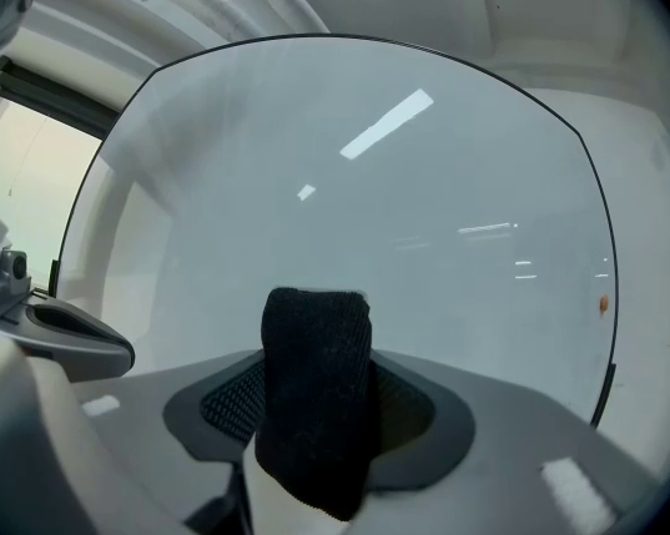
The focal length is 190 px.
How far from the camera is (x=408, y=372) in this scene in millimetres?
74

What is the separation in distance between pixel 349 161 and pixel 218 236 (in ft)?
0.53

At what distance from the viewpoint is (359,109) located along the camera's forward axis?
0.654ft

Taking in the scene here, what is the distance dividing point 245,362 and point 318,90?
0.32 meters

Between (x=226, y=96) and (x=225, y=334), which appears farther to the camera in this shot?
(x=226, y=96)

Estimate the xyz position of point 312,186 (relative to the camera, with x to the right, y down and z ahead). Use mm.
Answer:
(-22, -84, 183)

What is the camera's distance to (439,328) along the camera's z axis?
169 millimetres

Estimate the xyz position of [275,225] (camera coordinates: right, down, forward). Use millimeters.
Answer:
(-59, -42, 176)

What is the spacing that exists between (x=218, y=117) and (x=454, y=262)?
1.166ft

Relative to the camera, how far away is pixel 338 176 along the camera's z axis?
18.5cm

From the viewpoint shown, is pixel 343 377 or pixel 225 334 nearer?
pixel 343 377

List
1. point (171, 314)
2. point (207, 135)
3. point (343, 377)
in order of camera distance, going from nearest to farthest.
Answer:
point (343, 377) < point (171, 314) < point (207, 135)

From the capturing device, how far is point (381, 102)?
7.97 inches

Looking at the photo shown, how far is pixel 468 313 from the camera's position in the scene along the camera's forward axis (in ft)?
0.56

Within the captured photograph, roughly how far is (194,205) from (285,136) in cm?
13.6

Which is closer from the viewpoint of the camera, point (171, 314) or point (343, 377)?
point (343, 377)

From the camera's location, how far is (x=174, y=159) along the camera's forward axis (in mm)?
184

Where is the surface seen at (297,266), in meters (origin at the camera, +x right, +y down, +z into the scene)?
(-0.035, -0.001, 0.172)

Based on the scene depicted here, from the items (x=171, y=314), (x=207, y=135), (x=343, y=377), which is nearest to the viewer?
(x=343, y=377)

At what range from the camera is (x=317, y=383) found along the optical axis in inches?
3.75

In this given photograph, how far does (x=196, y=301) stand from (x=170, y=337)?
0.06 metres

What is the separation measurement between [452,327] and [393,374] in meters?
0.13

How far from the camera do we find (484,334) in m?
0.17
